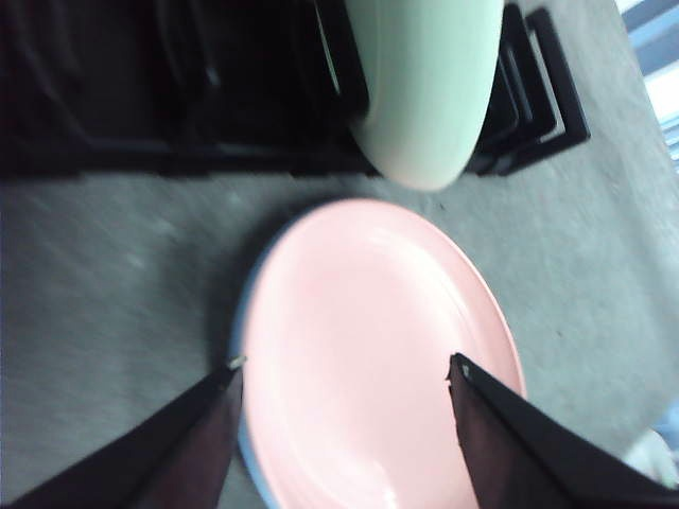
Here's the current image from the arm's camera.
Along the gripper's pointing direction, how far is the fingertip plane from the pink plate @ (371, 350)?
Looks like 147 mm.

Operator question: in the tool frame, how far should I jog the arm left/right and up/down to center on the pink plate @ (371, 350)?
You'd move 14 mm right and 85 mm down.

